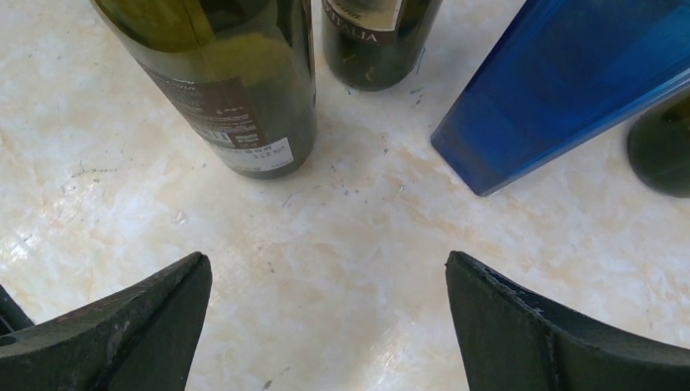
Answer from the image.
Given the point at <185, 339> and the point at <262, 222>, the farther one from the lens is the point at <262, 222>.
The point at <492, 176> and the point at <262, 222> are 16 cm apart.
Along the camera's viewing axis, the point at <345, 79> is 32 cm out.
